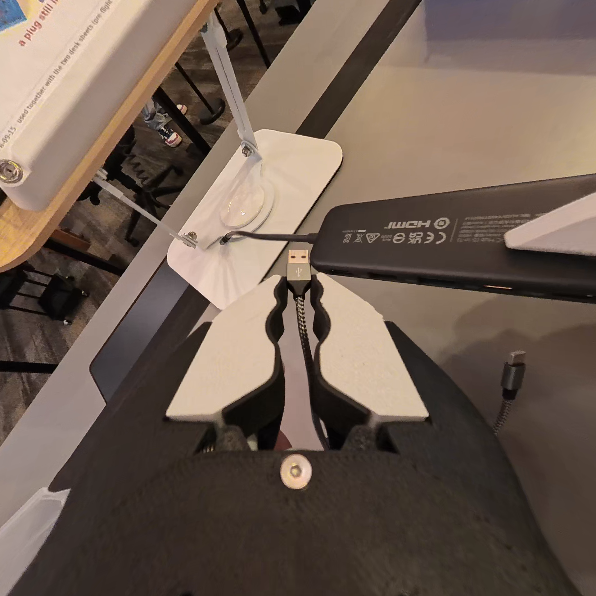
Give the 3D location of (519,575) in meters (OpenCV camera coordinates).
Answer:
(0.033, 0.042, 0.038)

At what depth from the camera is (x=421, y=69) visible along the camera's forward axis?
0.27 m

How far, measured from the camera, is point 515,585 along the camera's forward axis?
3.7 cm

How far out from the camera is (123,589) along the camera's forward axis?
36 mm

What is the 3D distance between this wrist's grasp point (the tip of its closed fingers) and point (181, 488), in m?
0.11

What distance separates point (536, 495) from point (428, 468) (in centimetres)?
15.7

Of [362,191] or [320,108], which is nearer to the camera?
[362,191]

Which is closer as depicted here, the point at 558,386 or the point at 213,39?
the point at 558,386

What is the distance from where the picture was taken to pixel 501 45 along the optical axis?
239 mm

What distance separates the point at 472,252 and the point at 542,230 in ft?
0.06

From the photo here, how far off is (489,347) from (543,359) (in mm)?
28

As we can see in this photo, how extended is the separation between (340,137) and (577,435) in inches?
12.55

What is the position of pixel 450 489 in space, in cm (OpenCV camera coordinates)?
(2.8, 3.6, 4.7)

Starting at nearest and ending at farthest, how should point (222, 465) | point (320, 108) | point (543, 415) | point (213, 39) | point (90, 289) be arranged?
point (222, 465) → point (543, 415) → point (213, 39) → point (320, 108) → point (90, 289)

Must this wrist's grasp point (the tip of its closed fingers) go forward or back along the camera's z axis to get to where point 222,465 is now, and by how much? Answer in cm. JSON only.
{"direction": "back", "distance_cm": 9.3}

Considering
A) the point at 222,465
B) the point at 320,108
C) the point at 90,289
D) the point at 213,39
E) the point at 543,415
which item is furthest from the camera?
the point at 90,289

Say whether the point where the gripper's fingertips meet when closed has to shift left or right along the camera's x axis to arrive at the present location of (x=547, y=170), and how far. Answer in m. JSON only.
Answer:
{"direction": "right", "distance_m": 0.189}

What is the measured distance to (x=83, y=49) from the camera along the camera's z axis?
0.14m

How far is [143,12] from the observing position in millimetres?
133

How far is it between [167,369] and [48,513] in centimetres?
20.1

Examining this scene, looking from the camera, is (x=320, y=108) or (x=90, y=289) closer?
(x=320, y=108)

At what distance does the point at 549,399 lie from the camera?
0.494 feet

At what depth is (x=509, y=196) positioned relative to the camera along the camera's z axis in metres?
0.09

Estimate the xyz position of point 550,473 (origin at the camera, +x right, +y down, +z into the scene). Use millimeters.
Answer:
(142, 99, 141)

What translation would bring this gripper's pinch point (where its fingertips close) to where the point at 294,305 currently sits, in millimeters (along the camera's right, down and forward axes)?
(-4, 18, 100)

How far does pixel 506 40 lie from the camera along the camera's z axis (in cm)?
23.9

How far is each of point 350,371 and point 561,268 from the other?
2.67 inches
